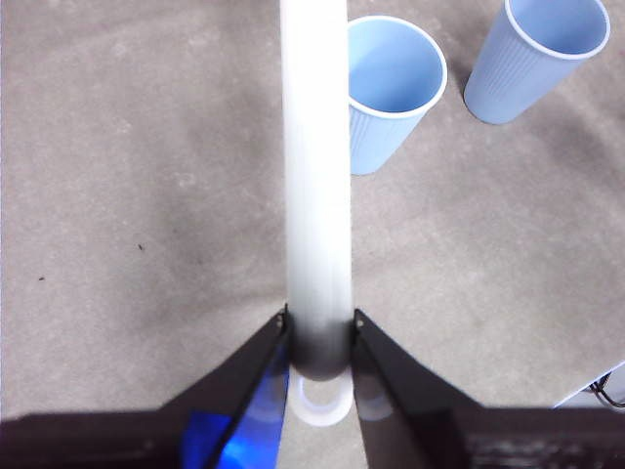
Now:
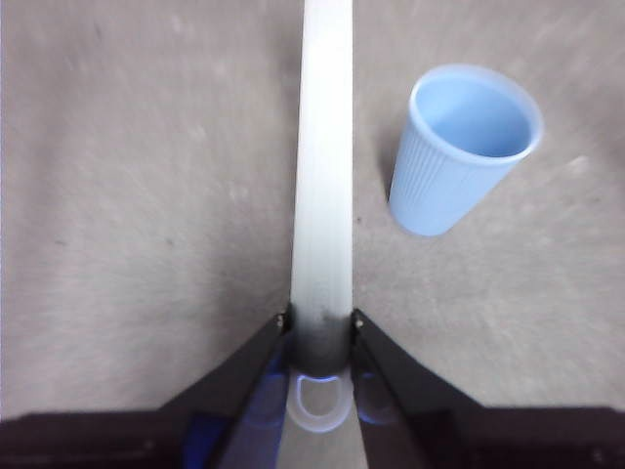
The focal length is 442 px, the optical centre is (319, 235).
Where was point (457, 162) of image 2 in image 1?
[384, 126]
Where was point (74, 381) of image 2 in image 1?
[104, 395]
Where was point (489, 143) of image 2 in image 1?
[407, 83]
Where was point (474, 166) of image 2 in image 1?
[399, 128]
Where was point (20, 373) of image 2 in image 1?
[53, 403]
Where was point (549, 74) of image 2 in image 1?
out of view
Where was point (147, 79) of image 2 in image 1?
[50, 77]
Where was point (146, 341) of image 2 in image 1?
[153, 342]
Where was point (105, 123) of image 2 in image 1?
[27, 140]
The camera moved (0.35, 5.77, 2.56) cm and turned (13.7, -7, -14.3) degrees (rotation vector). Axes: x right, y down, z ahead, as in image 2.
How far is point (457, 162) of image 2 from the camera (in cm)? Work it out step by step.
Same point in image 1: (384, 126)
Lens distortion: small
With the camera's turn undone = (384, 126) rotated by (-13.7, 7, 14.3) degrees = (450, 257)
Parallax in y = 257 - 162 = 95 px
Pixels from centre = 257 - 235 = 22 px
Depth = (focal length * move down - pixels from centre * move ahead) / parallax = (442 * 5.77 - 22 * 2.56) / 95 = (2550.34 - 56.32) / 95 = 2494.02 / 95 = 26.3 cm
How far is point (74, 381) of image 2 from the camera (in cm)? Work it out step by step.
Same point in image 1: (104, 395)
Lens distortion: small
With the camera's turn undone = (104, 395) rotated by (-13.7, 7, 14.3) degrees = (101, 456)
Parallax in y = 456 - 381 = 75 px
Pixels from centre = 456 - 235 = 221 px
Depth = (focal length * move down - pixels from centre * move ahead) / parallax = (442 * 5.77 - 221 * 2.56) / 75 = (2550.34 - 565.76) / 75 = 1984.58 / 75 = 26.5 cm
